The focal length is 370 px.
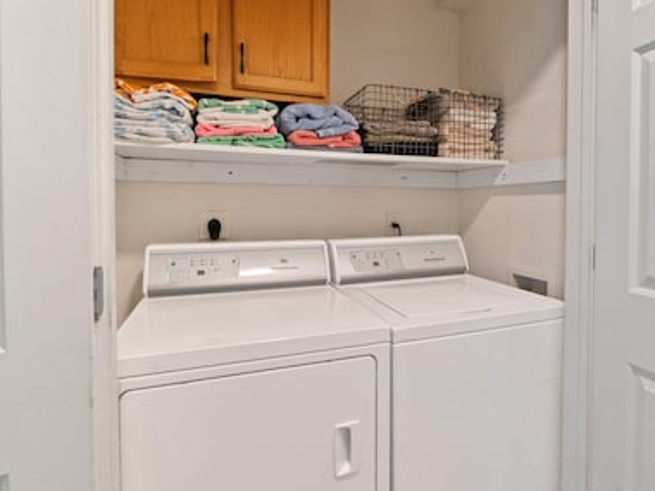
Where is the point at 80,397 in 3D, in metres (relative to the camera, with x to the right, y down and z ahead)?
(-0.43, 0.26, 0.72)

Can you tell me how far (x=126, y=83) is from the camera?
4.30ft

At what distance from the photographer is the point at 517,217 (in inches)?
63.7

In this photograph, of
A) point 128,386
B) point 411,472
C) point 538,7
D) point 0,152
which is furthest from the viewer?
point 538,7

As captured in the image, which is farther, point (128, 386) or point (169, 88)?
point (169, 88)

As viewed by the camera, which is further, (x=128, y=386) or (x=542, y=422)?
(x=542, y=422)

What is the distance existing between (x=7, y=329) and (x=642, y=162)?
4.82 feet

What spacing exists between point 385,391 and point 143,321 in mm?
747

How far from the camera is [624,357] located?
1.09 metres

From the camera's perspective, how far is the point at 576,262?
1.23 metres

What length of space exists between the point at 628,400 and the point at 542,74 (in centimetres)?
121

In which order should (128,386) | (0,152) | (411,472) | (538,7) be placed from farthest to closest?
(538,7)
(411,472)
(128,386)
(0,152)

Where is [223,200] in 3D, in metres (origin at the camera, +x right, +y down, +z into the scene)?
(-0.46, -0.22, 1.71)

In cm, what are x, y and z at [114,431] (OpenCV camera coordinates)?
(-46, 39, 90)

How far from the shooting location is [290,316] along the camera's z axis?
1.22 metres

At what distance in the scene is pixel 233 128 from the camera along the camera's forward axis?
140cm

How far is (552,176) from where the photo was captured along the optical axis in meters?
1.39

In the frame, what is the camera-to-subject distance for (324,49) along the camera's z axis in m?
1.51

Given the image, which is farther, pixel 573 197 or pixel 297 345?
pixel 573 197

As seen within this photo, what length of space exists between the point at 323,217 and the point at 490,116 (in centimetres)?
93

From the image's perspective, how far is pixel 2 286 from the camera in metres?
0.65

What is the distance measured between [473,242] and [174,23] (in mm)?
1668

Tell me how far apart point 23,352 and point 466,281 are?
158 centimetres
